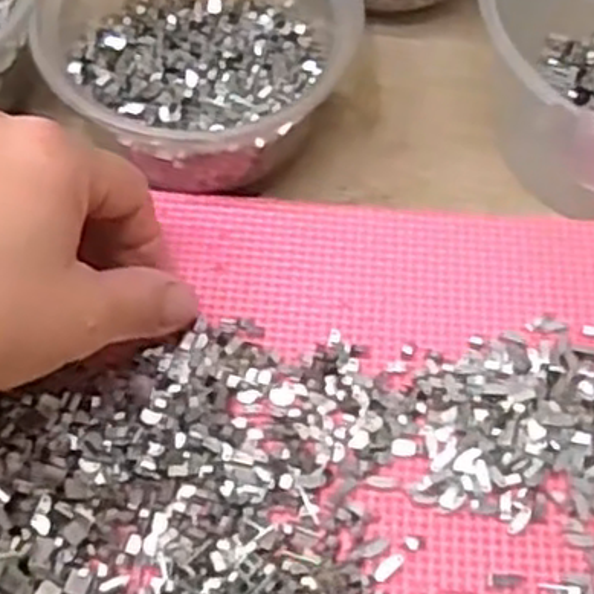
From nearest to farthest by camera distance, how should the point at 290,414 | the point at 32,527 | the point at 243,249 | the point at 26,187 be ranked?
the point at 26,187 < the point at 32,527 < the point at 290,414 < the point at 243,249

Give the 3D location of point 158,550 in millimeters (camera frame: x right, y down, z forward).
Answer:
(-41, 75, 291)

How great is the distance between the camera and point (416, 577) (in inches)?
11.59

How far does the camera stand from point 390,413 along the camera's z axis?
1.041ft

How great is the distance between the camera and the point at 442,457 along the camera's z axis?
310mm

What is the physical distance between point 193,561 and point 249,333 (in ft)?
0.260

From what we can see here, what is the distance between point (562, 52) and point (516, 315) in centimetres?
13.7

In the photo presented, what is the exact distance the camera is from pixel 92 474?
302 mm

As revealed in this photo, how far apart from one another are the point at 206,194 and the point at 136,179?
65 mm

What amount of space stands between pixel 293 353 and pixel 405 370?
0.037m

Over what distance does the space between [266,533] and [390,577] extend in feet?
0.127

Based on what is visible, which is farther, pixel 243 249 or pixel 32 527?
pixel 243 249

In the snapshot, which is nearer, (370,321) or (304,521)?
(304,521)

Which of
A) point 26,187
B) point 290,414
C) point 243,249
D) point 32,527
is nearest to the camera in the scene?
point 26,187

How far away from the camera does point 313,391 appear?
321mm

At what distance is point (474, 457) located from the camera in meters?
0.309

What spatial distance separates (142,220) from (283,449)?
3.33 inches

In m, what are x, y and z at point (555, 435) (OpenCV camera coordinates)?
(0.081, 0.043, 0.312)

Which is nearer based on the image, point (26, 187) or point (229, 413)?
point (26, 187)

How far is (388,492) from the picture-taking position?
1.009 feet

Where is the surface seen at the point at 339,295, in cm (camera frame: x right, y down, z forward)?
(1.5, -0.1, 34.3)

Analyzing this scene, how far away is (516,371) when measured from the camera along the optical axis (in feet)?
1.066

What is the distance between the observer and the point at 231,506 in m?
0.299
